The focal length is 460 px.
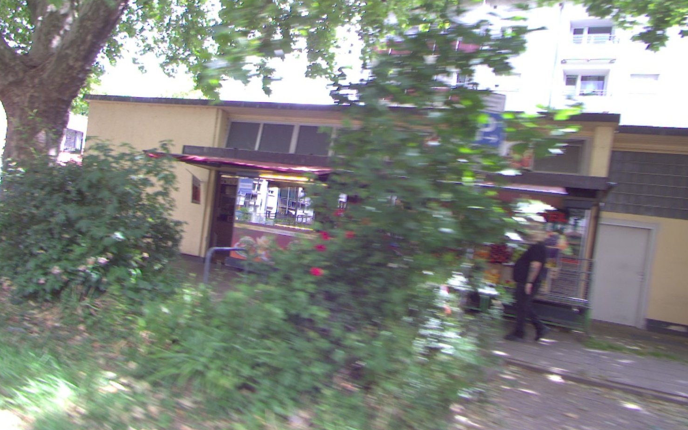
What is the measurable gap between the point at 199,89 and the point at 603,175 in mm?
8535

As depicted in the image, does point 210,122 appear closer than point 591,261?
No

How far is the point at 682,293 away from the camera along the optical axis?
31.2 ft

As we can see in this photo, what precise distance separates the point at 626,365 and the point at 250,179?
26.8ft

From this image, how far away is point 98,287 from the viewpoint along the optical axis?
5106 mm

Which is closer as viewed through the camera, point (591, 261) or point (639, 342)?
point (639, 342)

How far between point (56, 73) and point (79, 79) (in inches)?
12.2

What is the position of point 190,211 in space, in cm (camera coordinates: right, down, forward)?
(-418, -8, 1231)

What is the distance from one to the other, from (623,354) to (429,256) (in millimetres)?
4955

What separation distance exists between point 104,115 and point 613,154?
13.3 metres

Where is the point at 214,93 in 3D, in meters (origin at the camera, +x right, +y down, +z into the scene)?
(-1.08, -0.98, 3.85)

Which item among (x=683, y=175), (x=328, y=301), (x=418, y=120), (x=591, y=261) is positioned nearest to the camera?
(x=418, y=120)

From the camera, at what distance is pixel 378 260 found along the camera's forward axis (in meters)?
4.09

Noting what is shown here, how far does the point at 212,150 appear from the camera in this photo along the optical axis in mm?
10821

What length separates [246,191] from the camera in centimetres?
1117

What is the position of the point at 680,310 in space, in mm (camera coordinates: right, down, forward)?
(6637, 1831, 9499)

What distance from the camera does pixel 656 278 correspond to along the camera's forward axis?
9677 mm

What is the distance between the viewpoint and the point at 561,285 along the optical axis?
8594 mm

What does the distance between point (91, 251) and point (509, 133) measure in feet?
15.2

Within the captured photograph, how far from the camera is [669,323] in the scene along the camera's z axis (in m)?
9.55

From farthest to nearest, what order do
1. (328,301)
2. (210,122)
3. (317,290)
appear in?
1. (210,122)
2. (328,301)
3. (317,290)

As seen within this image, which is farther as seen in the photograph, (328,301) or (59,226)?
(59,226)

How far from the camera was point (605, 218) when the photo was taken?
10023 mm
